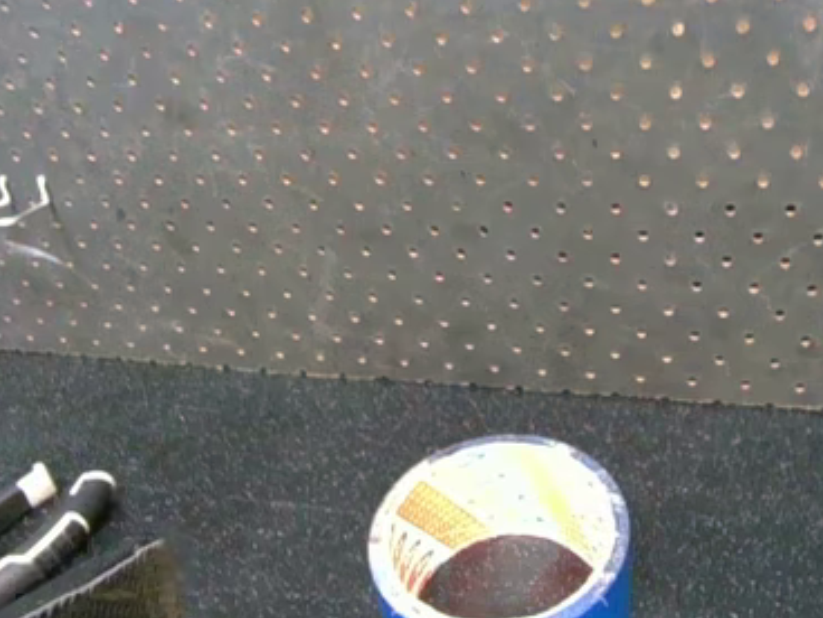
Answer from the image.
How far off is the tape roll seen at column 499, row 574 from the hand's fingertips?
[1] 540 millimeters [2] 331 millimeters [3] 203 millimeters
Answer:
[3] 203 millimeters
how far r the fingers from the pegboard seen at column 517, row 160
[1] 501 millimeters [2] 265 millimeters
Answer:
[2] 265 millimeters
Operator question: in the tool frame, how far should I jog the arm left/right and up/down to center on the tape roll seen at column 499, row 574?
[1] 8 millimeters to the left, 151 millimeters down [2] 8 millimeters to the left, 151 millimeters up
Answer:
[1] 8 millimeters to the left, 151 millimeters down
